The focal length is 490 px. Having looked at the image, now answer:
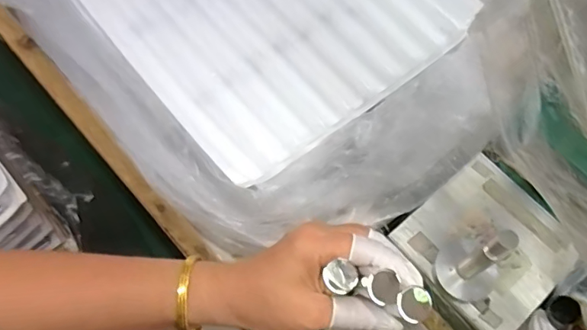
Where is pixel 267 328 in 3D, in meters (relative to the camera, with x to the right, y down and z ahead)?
(-0.016, 0.103, 0.307)

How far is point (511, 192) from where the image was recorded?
42.2cm

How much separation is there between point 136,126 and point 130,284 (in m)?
0.18

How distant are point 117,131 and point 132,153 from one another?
0.03 meters

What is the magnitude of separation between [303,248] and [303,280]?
2.0 cm

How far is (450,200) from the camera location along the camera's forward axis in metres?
0.42

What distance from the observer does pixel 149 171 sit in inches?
17.60

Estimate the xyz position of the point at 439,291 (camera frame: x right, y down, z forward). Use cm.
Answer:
(11.9, 10.3, 38.9)

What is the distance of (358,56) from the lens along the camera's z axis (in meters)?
0.47

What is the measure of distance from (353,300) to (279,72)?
9.53 inches

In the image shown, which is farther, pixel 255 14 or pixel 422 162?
pixel 255 14

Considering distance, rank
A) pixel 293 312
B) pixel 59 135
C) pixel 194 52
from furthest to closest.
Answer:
pixel 59 135, pixel 194 52, pixel 293 312

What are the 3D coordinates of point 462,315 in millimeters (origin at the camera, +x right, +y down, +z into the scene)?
(136, 122, 383)

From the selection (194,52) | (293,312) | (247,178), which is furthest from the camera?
(194,52)

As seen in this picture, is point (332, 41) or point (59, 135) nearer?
point (332, 41)

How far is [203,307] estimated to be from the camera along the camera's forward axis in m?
0.32

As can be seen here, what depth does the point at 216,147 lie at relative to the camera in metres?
0.43

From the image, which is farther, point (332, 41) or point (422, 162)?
point (332, 41)

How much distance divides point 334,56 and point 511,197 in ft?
0.69

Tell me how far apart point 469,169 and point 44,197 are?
556 millimetres

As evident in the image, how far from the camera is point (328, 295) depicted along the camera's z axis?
0.31 meters

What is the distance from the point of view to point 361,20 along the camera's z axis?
499 mm

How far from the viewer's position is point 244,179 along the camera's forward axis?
40.9 cm
